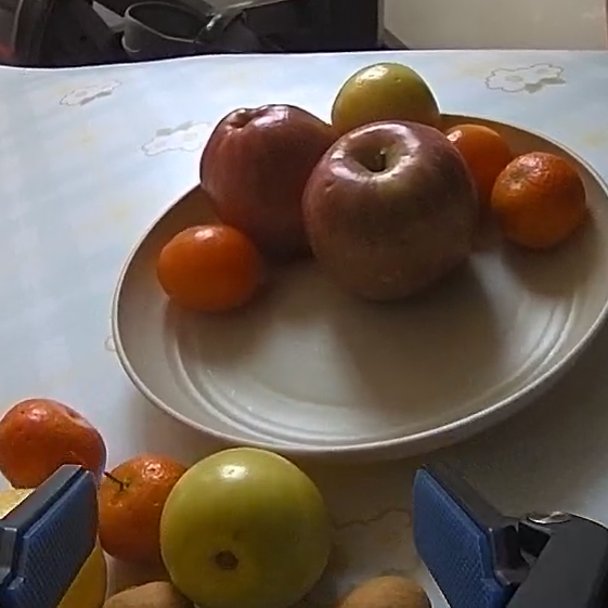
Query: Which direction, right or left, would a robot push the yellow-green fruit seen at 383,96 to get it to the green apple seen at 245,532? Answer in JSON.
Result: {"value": "left"}
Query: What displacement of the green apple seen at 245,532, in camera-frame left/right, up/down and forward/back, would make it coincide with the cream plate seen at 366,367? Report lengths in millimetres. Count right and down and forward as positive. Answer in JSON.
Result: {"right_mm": 42, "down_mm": -34, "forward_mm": 83}
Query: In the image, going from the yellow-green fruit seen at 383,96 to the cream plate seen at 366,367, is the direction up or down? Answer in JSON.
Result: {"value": "down"}
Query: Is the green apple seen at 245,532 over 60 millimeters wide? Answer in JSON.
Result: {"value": false}
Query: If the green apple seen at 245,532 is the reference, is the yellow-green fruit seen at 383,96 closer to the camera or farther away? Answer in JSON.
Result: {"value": "farther"}
